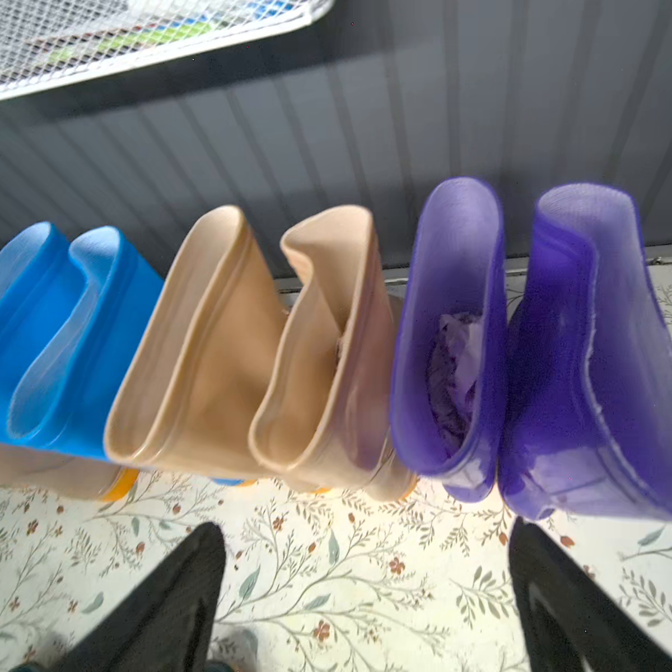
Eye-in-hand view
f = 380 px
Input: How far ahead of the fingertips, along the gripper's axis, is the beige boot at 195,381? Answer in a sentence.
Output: The forward offset of the beige boot at 195,381 from the gripper's fingertips along the approach axis is 124 mm.
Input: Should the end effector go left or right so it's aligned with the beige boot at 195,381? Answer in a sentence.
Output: To reach the beige boot at 195,381, the hand has to go left.
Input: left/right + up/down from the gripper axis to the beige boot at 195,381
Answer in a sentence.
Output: The alignment correction needed for the beige boot at 195,381 in the end effector's frame is 106 mm left and 38 mm down.
